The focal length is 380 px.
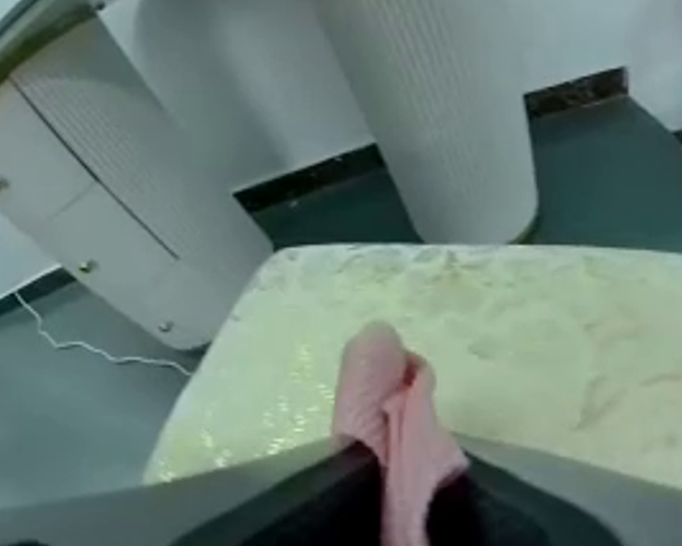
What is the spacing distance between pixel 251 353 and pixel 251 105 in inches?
36.17

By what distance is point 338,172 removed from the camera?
1.160 m

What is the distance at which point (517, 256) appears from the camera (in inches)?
8.66

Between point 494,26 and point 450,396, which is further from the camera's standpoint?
point 494,26

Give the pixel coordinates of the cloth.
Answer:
(381,391)

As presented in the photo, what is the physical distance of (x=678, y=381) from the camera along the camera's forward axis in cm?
13.6

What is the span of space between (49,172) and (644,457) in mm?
815

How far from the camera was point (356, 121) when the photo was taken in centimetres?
103.0

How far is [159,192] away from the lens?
72.1 cm

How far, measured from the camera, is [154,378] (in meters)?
0.990

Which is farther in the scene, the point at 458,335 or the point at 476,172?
the point at 476,172

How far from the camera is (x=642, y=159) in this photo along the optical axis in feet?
2.319

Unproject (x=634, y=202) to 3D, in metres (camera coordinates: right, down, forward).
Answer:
(0.617, -0.142, 0.657)

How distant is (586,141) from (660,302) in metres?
0.881

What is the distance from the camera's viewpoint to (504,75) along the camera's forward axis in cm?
50.0

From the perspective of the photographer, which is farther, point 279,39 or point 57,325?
point 57,325

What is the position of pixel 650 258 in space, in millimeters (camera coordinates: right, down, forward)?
(178, -5, 179)

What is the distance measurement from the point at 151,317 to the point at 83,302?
0.880m
